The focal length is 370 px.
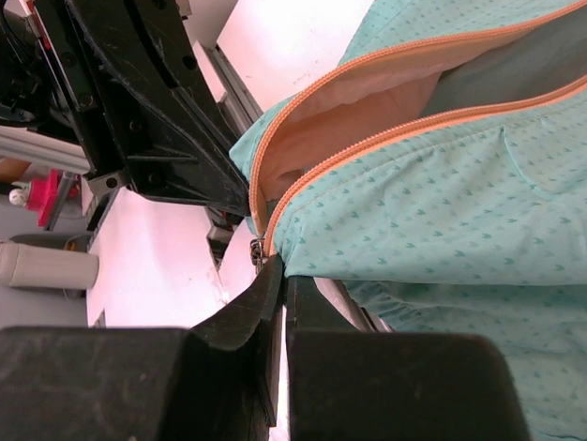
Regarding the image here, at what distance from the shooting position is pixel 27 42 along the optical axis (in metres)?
0.22

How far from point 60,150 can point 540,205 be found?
2.339 ft

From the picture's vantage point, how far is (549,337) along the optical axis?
0.18 meters

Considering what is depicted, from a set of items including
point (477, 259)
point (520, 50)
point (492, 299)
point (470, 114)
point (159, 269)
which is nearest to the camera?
point (477, 259)

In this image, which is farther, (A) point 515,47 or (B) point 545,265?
(A) point 515,47

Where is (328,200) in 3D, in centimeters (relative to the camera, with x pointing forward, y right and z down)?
(14.2, 1.4, -0.8)

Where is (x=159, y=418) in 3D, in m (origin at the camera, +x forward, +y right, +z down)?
(0.030, -0.011, 0.016)

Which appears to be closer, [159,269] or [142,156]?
[142,156]

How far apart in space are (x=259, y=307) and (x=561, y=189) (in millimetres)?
134

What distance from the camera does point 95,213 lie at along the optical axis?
0.95m

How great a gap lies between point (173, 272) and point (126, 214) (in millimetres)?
284

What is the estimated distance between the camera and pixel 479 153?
0.15 m

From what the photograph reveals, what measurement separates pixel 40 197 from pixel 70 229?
138 millimetres

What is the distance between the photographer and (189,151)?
177mm

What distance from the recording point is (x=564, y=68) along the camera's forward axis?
219 millimetres

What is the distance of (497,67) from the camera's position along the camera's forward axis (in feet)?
0.79

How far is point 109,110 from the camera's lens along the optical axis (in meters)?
0.18

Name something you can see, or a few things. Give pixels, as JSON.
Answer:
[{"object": "slider", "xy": [258, 250]}]
